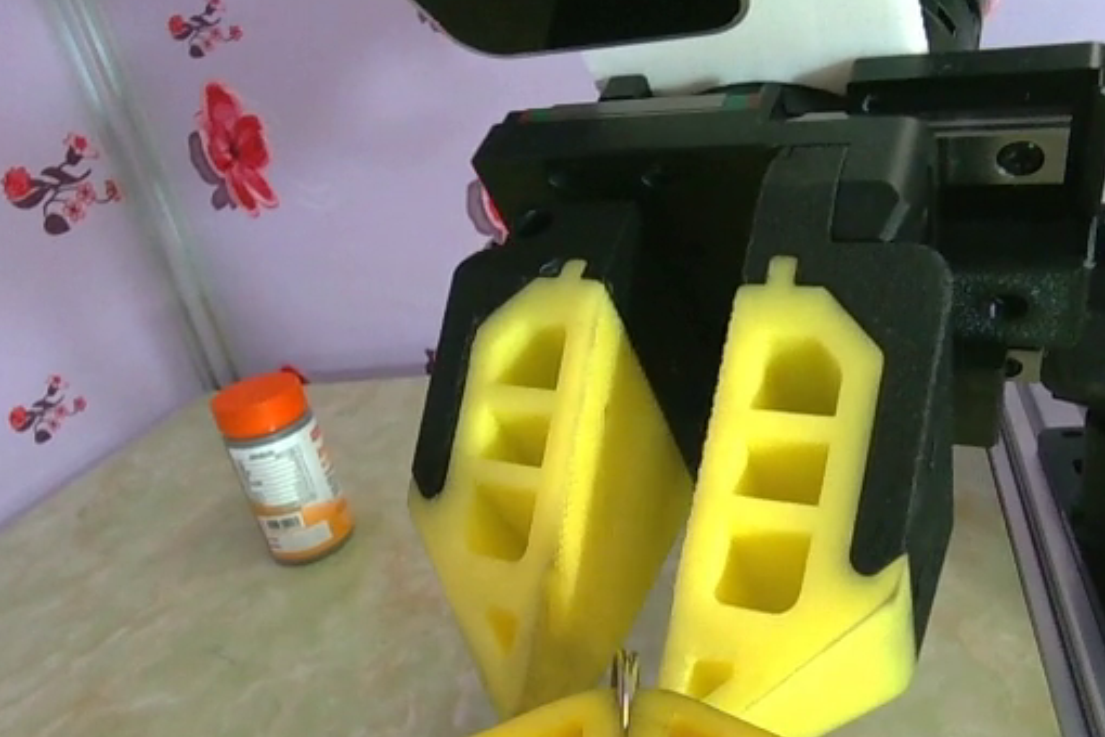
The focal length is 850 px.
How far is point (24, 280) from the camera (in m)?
0.70
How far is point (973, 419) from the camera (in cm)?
14.8
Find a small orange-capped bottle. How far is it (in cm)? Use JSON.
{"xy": [265, 421], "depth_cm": 48.2}
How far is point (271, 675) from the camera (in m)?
0.43
